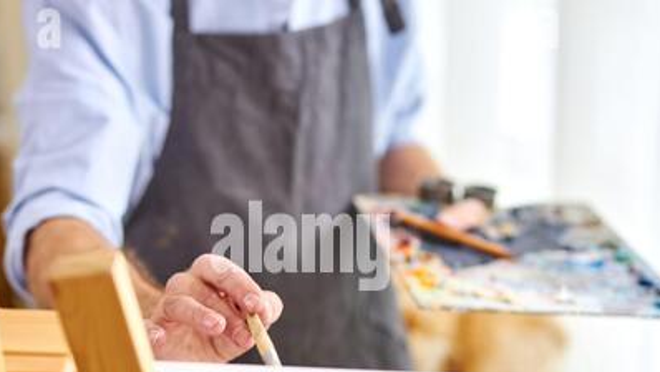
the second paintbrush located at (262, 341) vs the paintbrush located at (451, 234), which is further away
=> The paintbrush.
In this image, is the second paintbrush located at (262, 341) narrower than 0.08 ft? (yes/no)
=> Yes.
